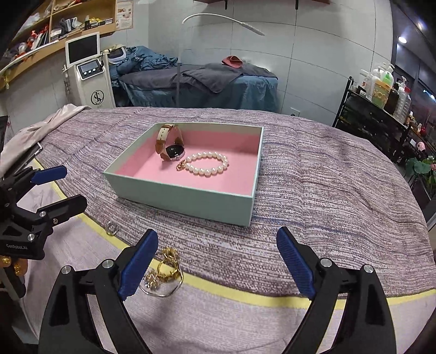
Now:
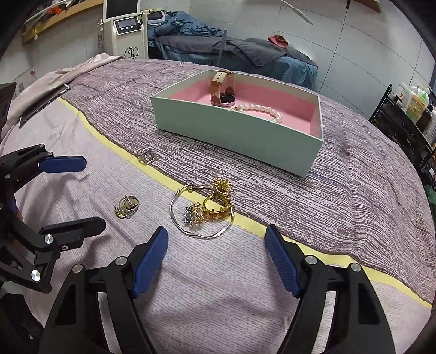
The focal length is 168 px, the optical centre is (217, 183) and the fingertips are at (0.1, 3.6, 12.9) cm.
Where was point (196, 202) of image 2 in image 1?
[151, 269]
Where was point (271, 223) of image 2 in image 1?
[214, 278]
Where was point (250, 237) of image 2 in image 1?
[197, 292]
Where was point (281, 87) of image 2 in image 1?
[225, 127]
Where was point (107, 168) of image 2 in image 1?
[84, 241]
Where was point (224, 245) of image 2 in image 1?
[177, 300]
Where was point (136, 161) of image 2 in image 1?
[104, 233]
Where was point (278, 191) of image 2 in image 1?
[221, 246]
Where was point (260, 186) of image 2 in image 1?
[204, 244]
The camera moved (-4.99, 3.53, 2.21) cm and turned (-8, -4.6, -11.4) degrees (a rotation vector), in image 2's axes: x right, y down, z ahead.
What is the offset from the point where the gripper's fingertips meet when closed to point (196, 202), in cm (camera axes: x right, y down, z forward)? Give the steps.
In image 1: (151, 269)
Lens distortion: too large to triangulate
Depth by eye ≈ 14.1 cm
Right of the camera = (x − centre x) × depth / focal length = (196 − 217) × 14.1 / 168 = -1.8 cm
Down from the camera = (y − centre y) × depth / focal length = (202 − 183) × 14.1 / 168 = 1.6 cm
Offset = (right, down, depth) − fingertips = (-1.8, 1.6, 14.1) − (0.1, 3.6, 12.9) = (-1.9, -2.0, 1.2) cm
Between the fingers? no
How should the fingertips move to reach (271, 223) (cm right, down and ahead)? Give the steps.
In image 1: (214, 278)
Lens distortion: too large to triangulate
Depth by eye ≈ 12.9 cm
Right of the camera ≈ 4.3 cm
Down from the camera ≈ 3.2 cm
Offset = (right, down, depth) − fingertips = (4.3, 3.2, 12.9) − (0.1, 3.6, 12.9) = (4.2, -0.4, 0.0) cm
Between the fingers? maybe
